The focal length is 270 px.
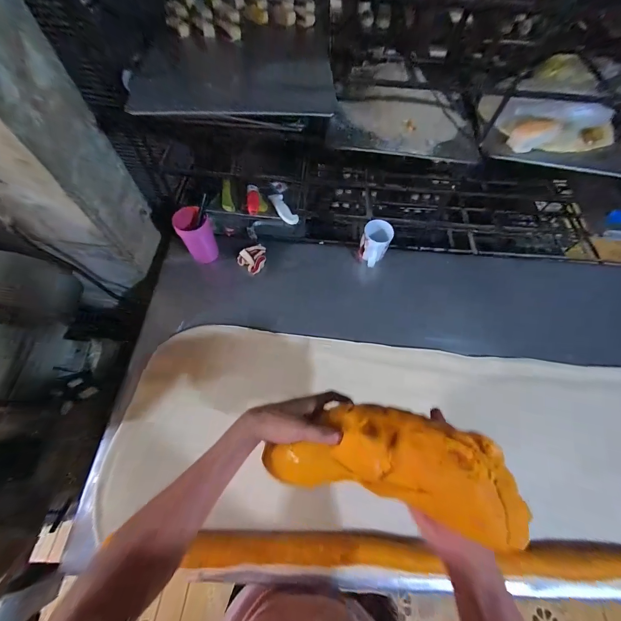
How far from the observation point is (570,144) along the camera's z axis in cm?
59.3

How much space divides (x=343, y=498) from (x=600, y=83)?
1.051m

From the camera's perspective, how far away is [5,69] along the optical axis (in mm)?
440

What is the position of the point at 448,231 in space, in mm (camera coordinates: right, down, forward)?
(526, -302, 1044)

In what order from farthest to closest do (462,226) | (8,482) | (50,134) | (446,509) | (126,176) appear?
(462,226) > (126,176) > (8,482) > (50,134) > (446,509)

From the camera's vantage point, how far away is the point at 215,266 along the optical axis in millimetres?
826

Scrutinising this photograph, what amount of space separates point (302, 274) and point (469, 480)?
2.344ft

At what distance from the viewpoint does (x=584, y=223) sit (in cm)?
102.1

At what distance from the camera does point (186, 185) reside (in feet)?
2.718

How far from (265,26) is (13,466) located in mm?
1071

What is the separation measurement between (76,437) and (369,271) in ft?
2.986

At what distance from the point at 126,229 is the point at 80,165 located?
0.204m

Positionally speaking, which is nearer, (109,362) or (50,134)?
(50,134)

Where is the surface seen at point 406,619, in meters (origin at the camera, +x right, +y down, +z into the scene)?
(0.366, 1.174, 1.040)

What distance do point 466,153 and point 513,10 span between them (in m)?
0.574

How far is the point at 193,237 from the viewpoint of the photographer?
73.2 centimetres

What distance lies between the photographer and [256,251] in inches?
31.27

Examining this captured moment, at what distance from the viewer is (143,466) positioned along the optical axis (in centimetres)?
57.3

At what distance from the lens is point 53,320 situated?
0.616 m

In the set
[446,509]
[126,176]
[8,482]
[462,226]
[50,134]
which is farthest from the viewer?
[462,226]

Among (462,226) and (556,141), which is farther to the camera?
(462,226)

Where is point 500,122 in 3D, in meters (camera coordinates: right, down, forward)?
(0.399, -0.393, 0.573)

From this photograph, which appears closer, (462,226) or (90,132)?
(90,132)
